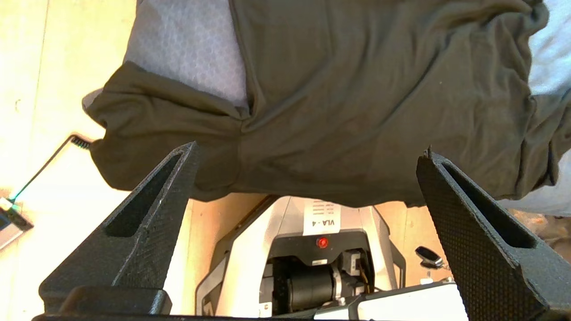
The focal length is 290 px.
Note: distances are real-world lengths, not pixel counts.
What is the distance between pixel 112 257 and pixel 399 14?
40.7 centimetres

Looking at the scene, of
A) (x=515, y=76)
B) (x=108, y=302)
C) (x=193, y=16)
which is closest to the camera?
(x=108, y=302)

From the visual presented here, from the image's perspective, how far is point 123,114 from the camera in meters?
0.291

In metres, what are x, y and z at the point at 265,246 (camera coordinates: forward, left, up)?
(0.674, 0.049, -0.188)

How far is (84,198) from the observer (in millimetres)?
814

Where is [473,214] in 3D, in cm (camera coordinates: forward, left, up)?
(8.4, -5.4, -1.4)

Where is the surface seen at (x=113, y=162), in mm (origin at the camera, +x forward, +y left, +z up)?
(321, 192, 4)

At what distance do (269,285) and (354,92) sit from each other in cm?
55.8

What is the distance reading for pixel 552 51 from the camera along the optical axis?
489mm

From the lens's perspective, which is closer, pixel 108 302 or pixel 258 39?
pixel 108 302

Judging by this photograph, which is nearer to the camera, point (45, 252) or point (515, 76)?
point (515, 76)

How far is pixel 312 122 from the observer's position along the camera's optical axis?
33.3 centimetres

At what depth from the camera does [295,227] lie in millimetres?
697

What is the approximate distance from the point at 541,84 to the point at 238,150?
0.520 meters

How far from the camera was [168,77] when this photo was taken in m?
0.298

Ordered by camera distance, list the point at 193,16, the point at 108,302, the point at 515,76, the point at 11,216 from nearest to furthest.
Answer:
the point at 108,302 → the point at 193,16 → the point at 515,76 → the point at 11,216

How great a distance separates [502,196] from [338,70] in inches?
15.46

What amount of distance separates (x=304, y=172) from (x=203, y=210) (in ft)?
2.064

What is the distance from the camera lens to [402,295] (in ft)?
1.463

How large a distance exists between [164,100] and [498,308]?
30.2 centimetres

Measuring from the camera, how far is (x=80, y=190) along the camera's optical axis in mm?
813

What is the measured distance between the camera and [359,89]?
34.6 centimetres

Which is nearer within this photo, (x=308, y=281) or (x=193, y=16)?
(x=193, y=16)
